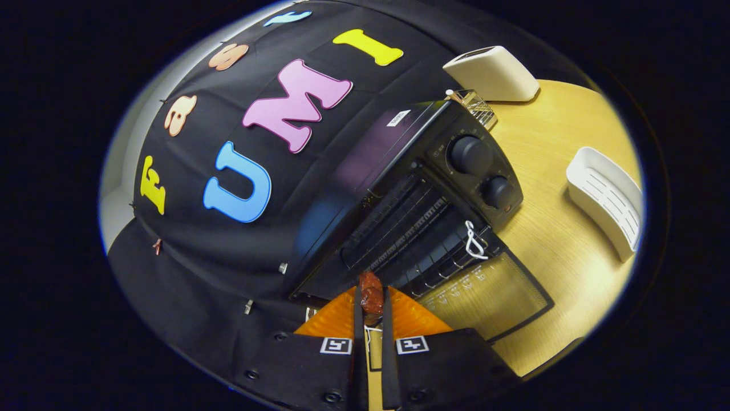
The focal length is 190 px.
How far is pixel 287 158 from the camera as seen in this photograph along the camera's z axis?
24.27 inches

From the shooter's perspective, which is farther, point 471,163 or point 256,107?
point 256,107

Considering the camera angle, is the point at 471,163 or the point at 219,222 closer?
the point at 471,163

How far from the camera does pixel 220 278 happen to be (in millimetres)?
715

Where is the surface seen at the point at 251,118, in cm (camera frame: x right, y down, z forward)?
(-43.6, -40.3, 50.8)

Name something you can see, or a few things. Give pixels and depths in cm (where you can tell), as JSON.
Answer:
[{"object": "white toaster-like box", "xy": [494, 74]}, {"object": "small wire rack", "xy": [476, 105]}, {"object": "black toaster oven", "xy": [399, 171], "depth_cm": 14.0}, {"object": "white slotted tray", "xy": [607, 200]}, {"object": "wooden table", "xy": [564, 142]}]

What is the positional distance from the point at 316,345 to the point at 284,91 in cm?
76.4

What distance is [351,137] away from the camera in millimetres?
617

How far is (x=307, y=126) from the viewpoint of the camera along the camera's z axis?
574 mm

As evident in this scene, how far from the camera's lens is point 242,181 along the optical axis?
61.5 centimetres

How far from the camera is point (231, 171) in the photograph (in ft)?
1.919

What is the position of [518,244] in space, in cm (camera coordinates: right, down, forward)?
(18.7, 4.5, 17.7)

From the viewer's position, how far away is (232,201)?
638mm

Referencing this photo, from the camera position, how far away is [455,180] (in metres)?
0.149

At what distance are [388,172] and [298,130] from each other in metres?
0.592

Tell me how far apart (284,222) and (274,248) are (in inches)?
6.03

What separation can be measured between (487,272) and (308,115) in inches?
27.74

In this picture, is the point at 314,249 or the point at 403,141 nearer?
the point at 403,141
